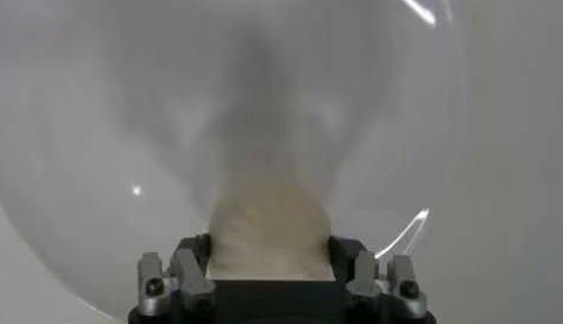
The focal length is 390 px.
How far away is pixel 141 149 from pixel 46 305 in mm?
125

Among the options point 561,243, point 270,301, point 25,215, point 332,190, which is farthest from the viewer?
point 561,243

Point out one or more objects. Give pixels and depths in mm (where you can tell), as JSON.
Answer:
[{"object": "held bun", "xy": [268, 229]}, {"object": "plate", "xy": [82, 112], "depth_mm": 235}]

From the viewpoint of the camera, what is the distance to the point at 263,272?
21.3 cm

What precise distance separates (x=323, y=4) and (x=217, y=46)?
0.08 meters

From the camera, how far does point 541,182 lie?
0.33 metres

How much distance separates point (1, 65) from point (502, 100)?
1.156 feet

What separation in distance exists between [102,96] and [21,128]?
0.170 ft

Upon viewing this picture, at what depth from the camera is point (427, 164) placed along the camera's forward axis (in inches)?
11.87

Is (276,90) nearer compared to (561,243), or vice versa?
(276,90)

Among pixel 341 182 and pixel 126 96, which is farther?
pixel 341 182

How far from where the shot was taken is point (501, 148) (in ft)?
1.04

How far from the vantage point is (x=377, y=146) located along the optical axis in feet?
0.95

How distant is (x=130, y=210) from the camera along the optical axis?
253 mm

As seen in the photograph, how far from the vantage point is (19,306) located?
245mm

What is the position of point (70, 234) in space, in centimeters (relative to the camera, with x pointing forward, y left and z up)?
(24.2, 13.9, -4.7)

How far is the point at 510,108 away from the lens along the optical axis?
0.32 metres

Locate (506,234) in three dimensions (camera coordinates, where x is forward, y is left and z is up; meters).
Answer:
(0.329, -0.183, -0.059)
